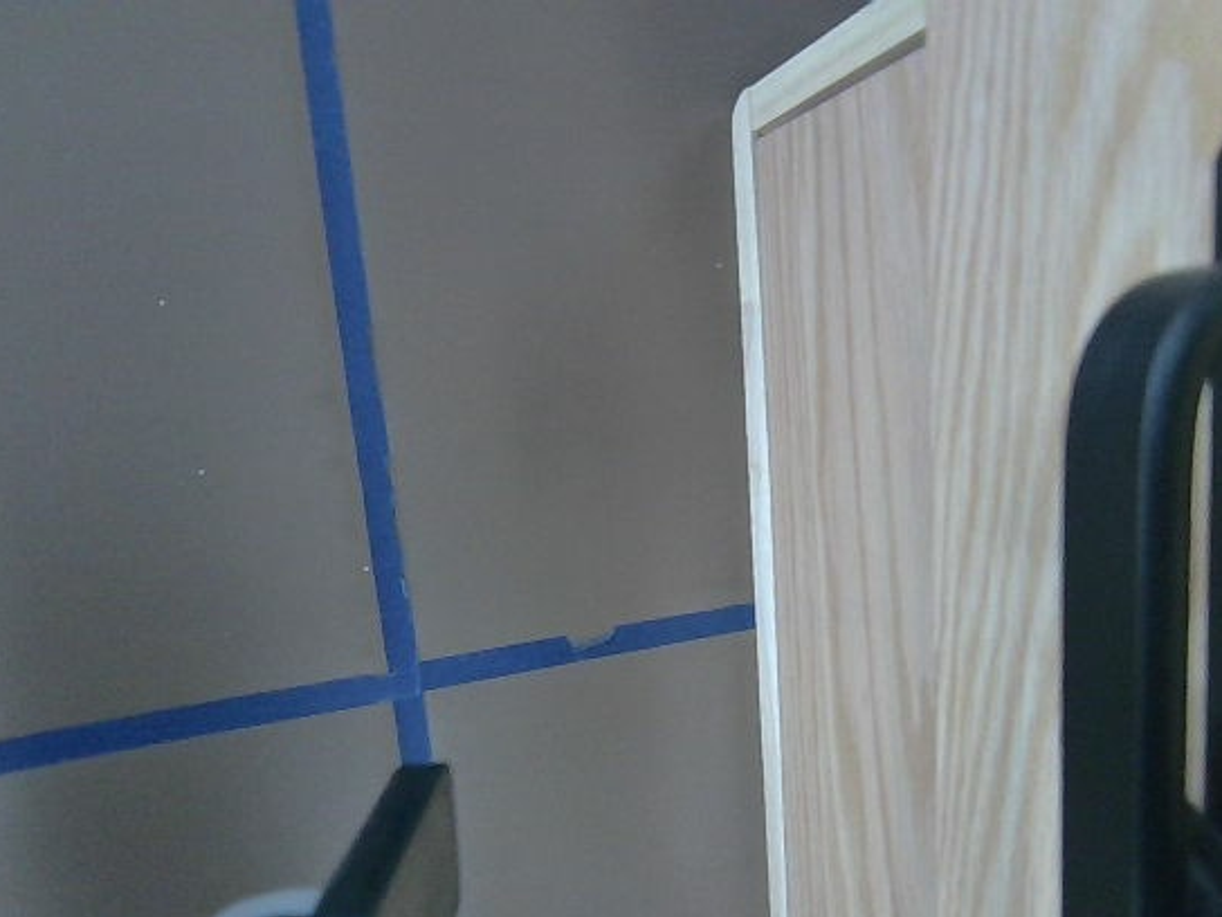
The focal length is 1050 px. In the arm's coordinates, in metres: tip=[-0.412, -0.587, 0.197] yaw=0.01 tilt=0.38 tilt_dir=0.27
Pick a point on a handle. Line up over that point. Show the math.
Handle: at (1122, 677)
Where the gripper would land: (522, 594)
Error right in the picture ≈ 0.017 m
Error up in the picture ≈ 0.028 m (measured in the arm's xy plane; from this camera angle, the point appears below the landing spot)
Picture right, in the arm's axes = (cos(yaw), sin(yaw)) = (cos(0.01), sin(0.01)) = (1.000, 0.010)
Picture up, in the arm's axes = (-sin(yaw), cos(yaw)) = (-0.010, 1.000)
Move = error right * picture right + error up * picture up = 0.017 * (1.000, 0.010) + 0.028 * (-0.010, 1.000) = (0.017, 0.028) m
New position = tip + move = (-0.412, -0.587) + (0.017, 0.028) = (-0.395, -0.559) m
Length of the move = sqrt(0.017^2 + 0.028^2) = 0.033 m
Lined up before moving (within 0.02 m)? 0.033 >= 0.02, so no
